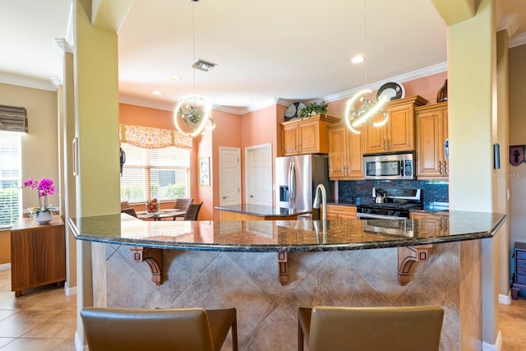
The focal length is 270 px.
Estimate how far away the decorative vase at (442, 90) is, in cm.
363.1
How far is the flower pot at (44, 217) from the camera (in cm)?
332.6
